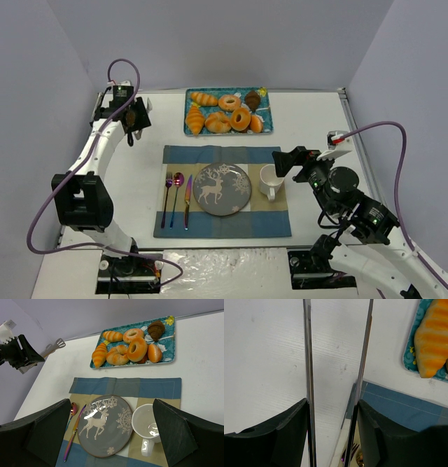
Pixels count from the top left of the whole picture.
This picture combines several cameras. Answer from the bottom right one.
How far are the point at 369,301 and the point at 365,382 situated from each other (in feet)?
0.514

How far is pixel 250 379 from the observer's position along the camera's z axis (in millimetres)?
293

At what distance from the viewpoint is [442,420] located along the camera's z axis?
32.8 cm

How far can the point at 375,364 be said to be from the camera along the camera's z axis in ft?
1.017

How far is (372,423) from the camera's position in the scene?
8.5cm

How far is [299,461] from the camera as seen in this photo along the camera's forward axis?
116 mm

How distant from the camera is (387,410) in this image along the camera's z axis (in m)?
0.322

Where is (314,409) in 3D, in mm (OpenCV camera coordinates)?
(-43, 52, 304)

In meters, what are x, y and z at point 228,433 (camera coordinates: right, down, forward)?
(-0.209, 0.097, 0.301)

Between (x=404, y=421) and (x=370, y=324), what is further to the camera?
(x=404, y=421)

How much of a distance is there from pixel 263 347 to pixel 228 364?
0.234 feet

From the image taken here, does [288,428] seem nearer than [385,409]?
Yes

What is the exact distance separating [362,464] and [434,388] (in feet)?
0.745

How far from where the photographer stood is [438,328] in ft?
0.867

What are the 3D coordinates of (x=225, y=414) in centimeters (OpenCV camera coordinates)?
(-21.2, 5.9, 29.7)

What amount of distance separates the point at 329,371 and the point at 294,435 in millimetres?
210

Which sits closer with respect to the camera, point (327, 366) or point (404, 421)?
point (327, 366)

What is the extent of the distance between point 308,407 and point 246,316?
0.777 ft

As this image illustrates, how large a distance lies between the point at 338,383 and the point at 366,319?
5.33 inches

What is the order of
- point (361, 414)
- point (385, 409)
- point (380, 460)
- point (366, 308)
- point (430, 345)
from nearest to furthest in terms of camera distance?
point (380, 460), point (361, 414), point (430, 345), point (366, 308), point (385, 409)

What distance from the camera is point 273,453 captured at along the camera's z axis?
70mm

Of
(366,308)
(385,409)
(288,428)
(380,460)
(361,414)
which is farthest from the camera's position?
(385,409)

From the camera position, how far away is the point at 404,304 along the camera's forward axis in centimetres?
29.9
